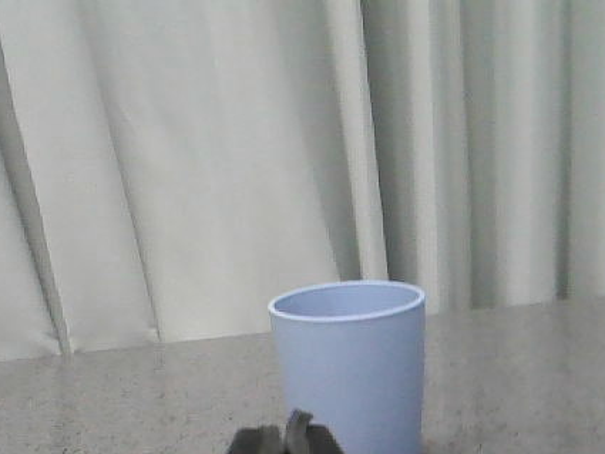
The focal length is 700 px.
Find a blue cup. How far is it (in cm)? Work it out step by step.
Location: (350, 338)
Opposite edges: (285, 394), (422, 394)
Apparent size = 422 - 285 = 137 px
True size ≈ 6.6 cm
Distance from the camera = focal length × true size / apparent size = 700 × 6.6 / 137 = 33.7 cm
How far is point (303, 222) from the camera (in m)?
0.678
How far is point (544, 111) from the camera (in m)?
0.679
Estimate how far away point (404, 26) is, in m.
0.672
